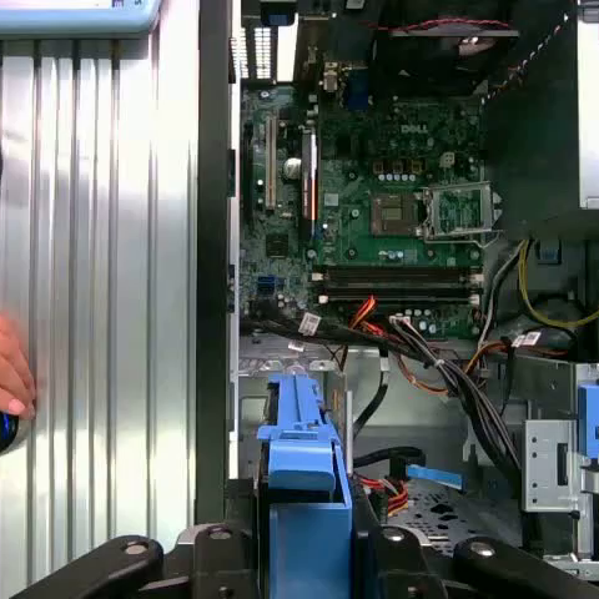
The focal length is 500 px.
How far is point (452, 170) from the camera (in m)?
0.473
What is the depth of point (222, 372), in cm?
31.5
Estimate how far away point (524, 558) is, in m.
0.103
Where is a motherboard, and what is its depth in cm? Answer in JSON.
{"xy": [366, 200], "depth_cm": 47.4}
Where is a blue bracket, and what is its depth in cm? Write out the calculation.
Location: (308, 530)
Edge pixels: (272, 490), (347, 484)
Size in the image = √((347 - 272)² + (490 - 484)²) = 75 px
Actual size ≈ 2.0 cm
Depth = focal length × actual size / size in the image = 500 × 2.0 / 75 = 13.3 cm
